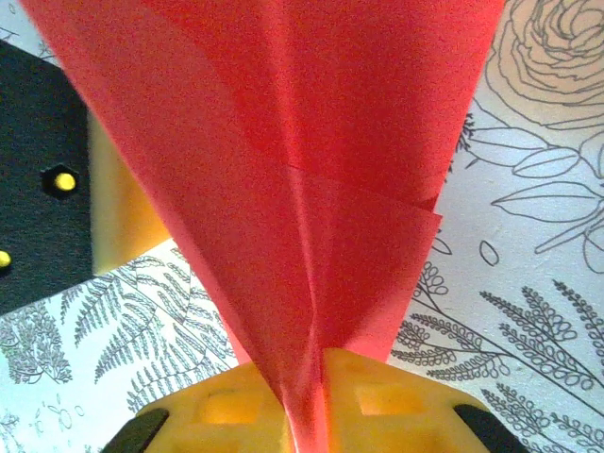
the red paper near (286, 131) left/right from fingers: Left: 0.6 cm
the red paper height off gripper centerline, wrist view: Up: 5.4 cm
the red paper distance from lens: 9.4 cm
